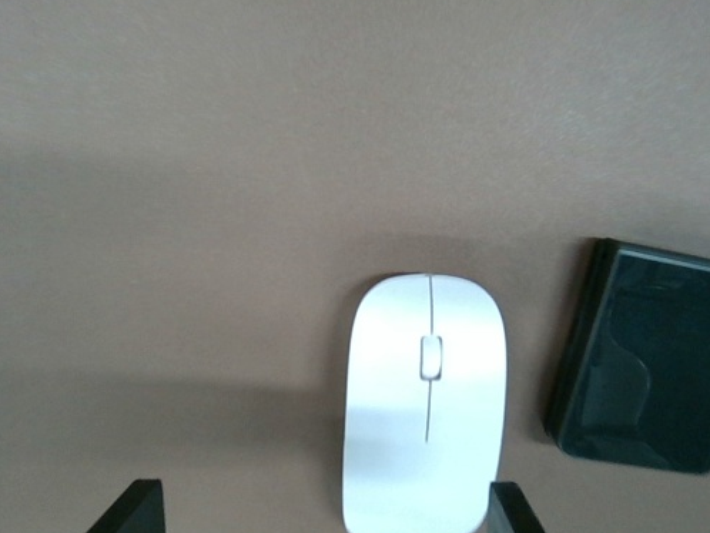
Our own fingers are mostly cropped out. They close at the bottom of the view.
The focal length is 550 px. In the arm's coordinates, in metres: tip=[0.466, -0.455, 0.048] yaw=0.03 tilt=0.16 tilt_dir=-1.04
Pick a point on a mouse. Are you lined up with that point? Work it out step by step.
Mouse: pixel (424, 411)
Spot straight below the gripper: (323, 434)
Error right in the picture ≈ 0.036 m
Error up in the picture ≈ 0.018 m
Picture right, in the arm's axes = (cos(yaw), sin(yaw)) = (cos(0.03), sin(0.03)) = (1.000, 0.030)
Picture up, in the arm's axes = (-sin(yaw), cos(yaw)) = (-0.030, 1.000)
Move = error right × picture right + error up × picture up = 0.036 × (1.000, 0.030) + 0.018 × (-0.030, 1.000) = (0.035, 0.019) m
Goal = tip + move = (0.466, -0.455) + (0.035, 0.019) = (0.501, -0.436) m
Distance to move = √(0.035² + 0.019²) = 0.040 m
Lined up (within 0.02 m)? 0.040 ≥ 0.02, so no
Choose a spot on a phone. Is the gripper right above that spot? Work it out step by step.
Phone: pixel (663, 355)
Spot straight below the gripper: (323, 434)
Error right in the picture ≈ 0.127 m
Error up in the picture ≈ 0.031 m
Picture right, in the arm's axes = (cos(yaw), sin(yaw)) = (cos(0.03), sin(0.03)) = (1.000, 0.030)
Picture up, in the arm's axes = (-sin(yaw), cos(yaw)) = (-0.030, 1.000)
Move = error right × picture right + error up × picture up = 0.127 × (1.000, 0.030) + 0.031 × (-0.030, 1.000) = (0.126, 0.035) m
Goal = tip + move = (0.466, -0.455) + (0.126, 0.035) = (0.592, -0.420) m
Distance to move = √(0.126² + 0.035²) = 0.131 m
Lined up (within 0.02 m)? 0.131 ≥ 0.02, so no
